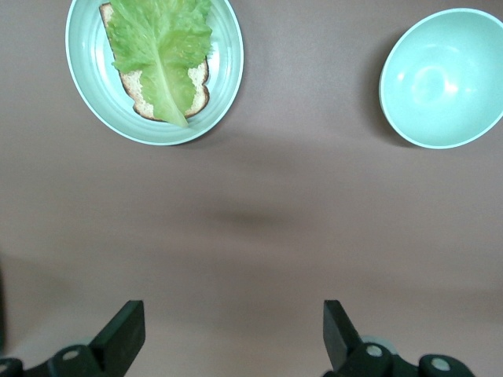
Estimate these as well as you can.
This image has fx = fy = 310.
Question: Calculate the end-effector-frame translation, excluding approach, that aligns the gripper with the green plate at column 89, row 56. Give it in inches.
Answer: 7.1 inches left and 8.0 inches up in the gripper frame.

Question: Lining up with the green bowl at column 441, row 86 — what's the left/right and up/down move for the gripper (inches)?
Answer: You'd go 8.9 inches right and 6.6 inches up.

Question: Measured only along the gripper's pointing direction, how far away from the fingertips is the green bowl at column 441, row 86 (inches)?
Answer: 7.8 inches from the fingertips.

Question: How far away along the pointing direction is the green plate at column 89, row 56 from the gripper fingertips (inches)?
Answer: The green plate at column 89, row 56: 8.1 inches.

